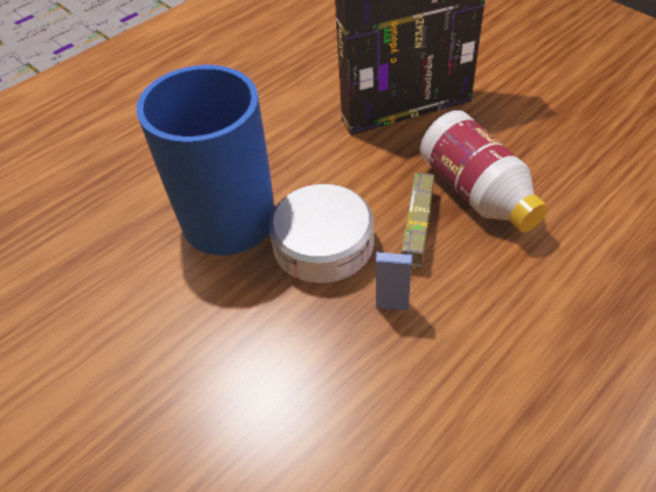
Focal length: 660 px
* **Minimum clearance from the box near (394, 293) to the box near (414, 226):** 3.3 centimetres
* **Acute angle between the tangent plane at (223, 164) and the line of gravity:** 1 deg
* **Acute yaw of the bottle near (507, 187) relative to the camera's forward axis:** 27 deg
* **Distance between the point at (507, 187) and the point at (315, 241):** 16.3 centimetres
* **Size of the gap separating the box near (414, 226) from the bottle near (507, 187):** 0.6 centimetres
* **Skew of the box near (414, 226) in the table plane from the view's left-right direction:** 78 deg
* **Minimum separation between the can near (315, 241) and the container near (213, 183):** 0.6 centimetres
